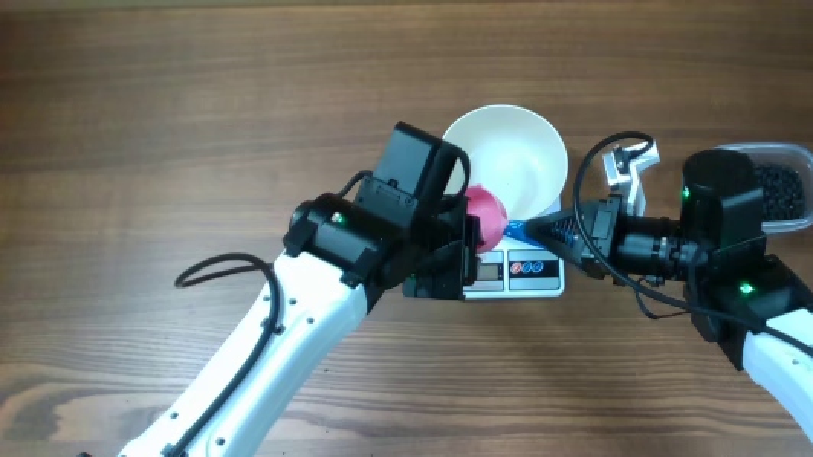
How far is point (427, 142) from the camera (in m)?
0.537
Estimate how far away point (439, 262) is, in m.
0.632
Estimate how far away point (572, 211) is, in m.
0.686
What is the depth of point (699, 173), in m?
0.578
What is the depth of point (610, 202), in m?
0.639
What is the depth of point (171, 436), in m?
0.414
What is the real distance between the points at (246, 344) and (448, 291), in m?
0.247
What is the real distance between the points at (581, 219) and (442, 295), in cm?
16.2
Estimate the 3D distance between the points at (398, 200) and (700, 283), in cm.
26.6
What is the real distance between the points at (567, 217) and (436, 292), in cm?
14.9
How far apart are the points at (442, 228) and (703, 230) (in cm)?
22.8
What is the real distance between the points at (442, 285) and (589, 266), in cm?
14.0
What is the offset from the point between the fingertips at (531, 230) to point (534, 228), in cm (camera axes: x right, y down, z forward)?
0.3, -0.1, -0.9
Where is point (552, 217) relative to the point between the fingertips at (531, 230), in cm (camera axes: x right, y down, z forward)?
2.0, -1.1, -1.6
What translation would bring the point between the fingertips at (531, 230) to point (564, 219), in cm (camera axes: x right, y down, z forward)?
3.2, -0.9, -2.5
